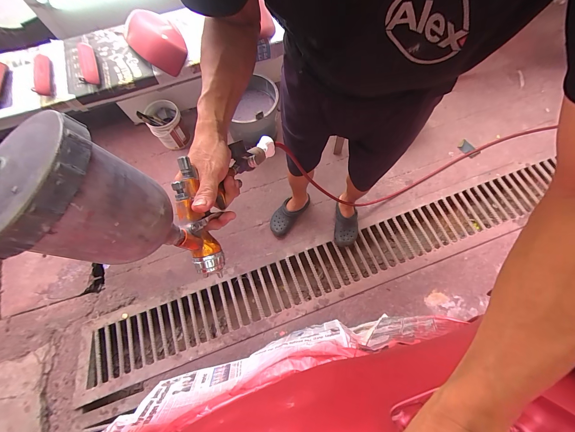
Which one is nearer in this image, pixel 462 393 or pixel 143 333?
pixel 462 393

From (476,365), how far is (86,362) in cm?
149.4

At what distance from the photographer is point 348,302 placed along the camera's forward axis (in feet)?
3.88

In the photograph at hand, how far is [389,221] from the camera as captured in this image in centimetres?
131.7

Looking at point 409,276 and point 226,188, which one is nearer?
point 226,188

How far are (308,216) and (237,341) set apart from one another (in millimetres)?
677

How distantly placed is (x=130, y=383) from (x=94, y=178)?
4.287ft

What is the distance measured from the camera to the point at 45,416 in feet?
3.50

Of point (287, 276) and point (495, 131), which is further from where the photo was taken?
point (495, 131)

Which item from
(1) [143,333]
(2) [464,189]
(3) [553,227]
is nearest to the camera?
(3) [553,227]

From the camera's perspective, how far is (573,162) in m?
0.20

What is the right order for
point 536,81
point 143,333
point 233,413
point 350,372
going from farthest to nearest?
point 536,81 → point 143,333 → point 350,372 → point 233,413

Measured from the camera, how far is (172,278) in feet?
4.08

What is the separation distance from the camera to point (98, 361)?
3.747 feet

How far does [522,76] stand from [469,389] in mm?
2160

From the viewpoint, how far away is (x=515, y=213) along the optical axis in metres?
1.30

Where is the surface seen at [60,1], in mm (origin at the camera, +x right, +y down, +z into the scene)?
(-834, -785, 934)

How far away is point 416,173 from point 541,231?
128.4 centimetres

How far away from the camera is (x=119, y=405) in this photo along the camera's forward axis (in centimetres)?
107.2

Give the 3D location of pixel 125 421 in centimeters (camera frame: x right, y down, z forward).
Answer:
(-37.4, 47.4, 58.7)

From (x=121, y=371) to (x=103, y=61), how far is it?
122.9cm

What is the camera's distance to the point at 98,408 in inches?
42.59

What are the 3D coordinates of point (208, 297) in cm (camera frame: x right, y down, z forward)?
(-38.1, 39.2, 122.6)
